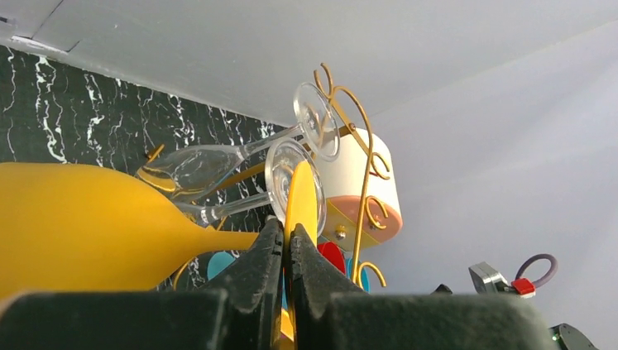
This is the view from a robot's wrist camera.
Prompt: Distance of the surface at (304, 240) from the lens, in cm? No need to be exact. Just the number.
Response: 12

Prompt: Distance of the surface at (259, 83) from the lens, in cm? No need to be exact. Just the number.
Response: 70

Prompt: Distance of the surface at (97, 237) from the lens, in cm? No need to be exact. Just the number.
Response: 15

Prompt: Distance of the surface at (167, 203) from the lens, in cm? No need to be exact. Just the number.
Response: 18

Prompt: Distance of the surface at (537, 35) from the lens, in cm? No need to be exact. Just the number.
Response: 80

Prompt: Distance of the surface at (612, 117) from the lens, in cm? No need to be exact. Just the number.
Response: 77

